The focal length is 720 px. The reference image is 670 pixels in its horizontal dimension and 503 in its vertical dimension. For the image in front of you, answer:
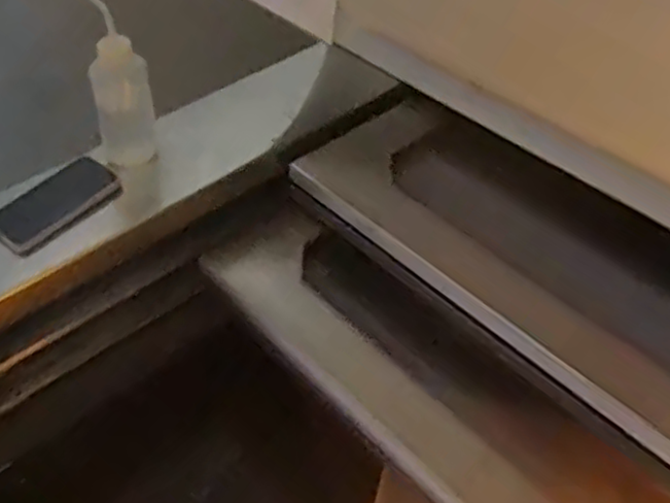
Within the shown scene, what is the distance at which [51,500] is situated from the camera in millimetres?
940

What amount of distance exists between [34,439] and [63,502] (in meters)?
0.09

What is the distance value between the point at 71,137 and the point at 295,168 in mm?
748

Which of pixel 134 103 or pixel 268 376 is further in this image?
pixel 268 376

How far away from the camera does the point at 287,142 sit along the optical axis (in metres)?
1.00

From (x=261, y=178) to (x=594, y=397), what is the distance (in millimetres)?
487

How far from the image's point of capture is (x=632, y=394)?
3.000 ft

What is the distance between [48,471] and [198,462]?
0.655ft

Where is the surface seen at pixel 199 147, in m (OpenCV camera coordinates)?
(-0.196, -0.146, 0.988)

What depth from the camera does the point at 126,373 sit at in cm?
99.2

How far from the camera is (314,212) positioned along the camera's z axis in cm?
98.5

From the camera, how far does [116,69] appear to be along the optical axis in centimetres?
85.3

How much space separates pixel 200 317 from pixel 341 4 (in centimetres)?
47.6

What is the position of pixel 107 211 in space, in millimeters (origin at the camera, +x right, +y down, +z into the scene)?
(-294, -50, 888)

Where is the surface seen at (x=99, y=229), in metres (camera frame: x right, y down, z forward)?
(-0.299, -0.028, 0.872)

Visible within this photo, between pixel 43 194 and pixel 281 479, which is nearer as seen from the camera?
pixel 43 194

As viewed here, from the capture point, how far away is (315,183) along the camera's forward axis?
989 millimetres

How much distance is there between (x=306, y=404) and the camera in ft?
3.30

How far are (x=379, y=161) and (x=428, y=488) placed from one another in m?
0.42

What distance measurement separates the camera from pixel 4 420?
3.043 feet
